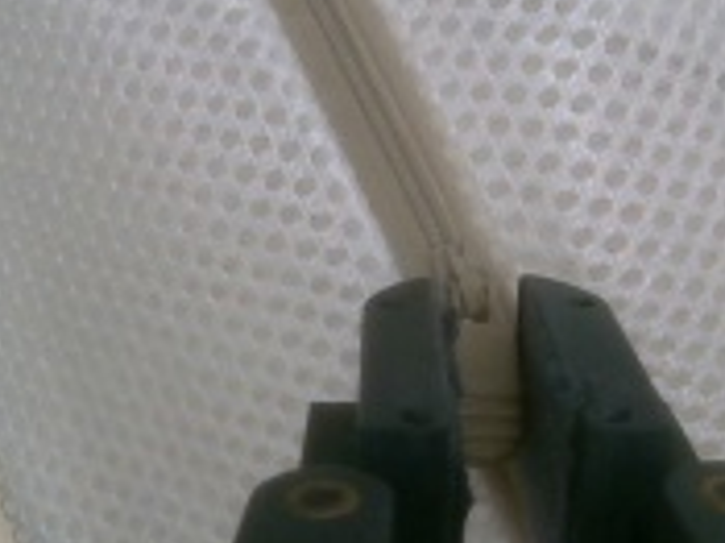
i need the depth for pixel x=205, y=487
11.1 cm
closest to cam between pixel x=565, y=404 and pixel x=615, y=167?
Pixel x=565, y=404
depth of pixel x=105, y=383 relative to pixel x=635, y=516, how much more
4.7 cm
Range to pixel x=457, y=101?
11.5 cm
